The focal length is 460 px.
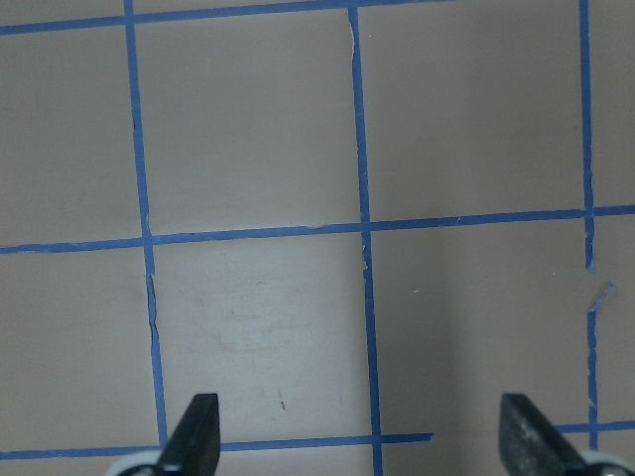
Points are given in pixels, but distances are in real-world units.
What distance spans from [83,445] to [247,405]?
0.643 feet

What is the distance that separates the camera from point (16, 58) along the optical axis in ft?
1.64

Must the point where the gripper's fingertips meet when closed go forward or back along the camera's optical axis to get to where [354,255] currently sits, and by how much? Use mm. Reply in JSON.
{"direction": "forward", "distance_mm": 346}

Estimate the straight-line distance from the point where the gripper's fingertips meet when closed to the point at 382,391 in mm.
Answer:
377

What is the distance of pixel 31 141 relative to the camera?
0.51 metres

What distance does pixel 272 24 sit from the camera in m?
0.49

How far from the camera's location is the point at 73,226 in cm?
51.2

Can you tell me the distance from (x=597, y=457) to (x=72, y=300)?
2.010ft

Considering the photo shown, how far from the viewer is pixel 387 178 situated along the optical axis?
19.71 inches

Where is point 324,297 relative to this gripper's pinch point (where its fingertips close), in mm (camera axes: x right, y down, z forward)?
(-7, 7, 350)

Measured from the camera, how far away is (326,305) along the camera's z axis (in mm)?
511

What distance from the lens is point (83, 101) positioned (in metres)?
0.50

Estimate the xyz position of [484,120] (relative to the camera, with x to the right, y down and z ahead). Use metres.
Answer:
(0.177, -0.128, 0.495)

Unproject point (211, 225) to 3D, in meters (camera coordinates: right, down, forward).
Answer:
(-0.120, -0.016, 0.508)

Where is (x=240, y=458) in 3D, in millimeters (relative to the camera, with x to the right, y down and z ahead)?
(-91, 250, 524)

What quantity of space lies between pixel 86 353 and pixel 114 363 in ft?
0.11

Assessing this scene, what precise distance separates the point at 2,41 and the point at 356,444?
59.5cm

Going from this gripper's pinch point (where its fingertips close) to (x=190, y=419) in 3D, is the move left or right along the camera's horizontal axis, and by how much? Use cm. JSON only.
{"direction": "left", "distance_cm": 4.8}

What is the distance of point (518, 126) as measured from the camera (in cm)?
49.4

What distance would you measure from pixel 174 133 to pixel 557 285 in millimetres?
450

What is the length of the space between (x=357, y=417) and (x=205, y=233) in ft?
0.88

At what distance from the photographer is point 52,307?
1.699 ft

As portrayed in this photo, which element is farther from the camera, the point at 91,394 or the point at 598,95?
the point at 91,394
